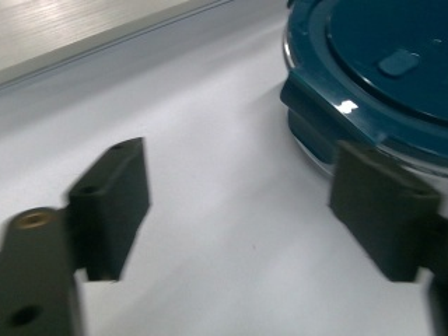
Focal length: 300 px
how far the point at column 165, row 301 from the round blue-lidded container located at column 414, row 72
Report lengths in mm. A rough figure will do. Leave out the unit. 158
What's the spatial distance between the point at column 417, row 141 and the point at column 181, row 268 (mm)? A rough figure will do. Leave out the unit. 120
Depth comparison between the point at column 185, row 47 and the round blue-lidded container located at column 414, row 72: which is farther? point at column 185, row 47
